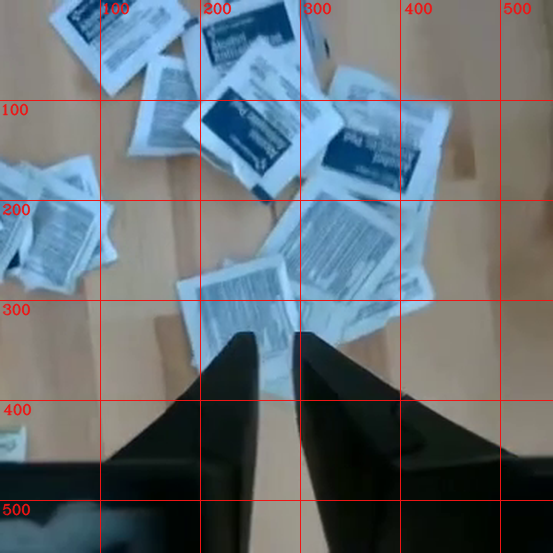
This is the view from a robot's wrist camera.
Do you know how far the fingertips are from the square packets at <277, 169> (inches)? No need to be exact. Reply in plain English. It's 5 inches.
